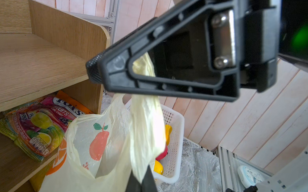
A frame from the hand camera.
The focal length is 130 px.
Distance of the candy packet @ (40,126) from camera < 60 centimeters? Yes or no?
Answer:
yes
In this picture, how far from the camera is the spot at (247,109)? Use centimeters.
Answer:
around 64.4 centimeters
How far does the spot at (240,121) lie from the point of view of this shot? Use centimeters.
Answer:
around 67.0 centimeters
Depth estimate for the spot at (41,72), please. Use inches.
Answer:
around 8.2 inches
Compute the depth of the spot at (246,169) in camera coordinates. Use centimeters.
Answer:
around 61.7 centimeters
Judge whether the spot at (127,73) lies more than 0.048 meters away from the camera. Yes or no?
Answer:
yes
